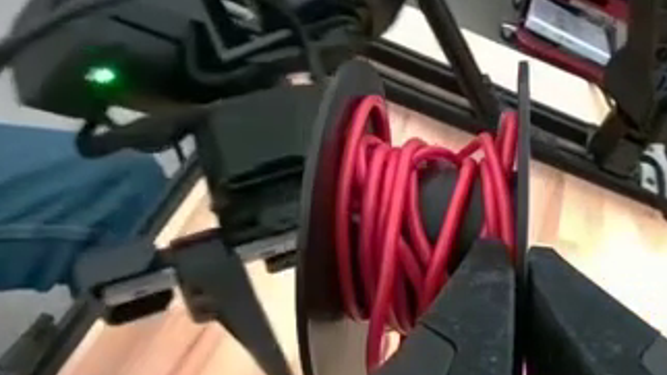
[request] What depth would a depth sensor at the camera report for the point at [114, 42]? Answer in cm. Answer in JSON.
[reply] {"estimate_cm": 31.2}
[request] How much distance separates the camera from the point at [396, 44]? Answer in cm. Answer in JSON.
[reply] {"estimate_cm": 73.2}
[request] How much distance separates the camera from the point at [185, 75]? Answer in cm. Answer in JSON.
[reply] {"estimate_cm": 32.9}
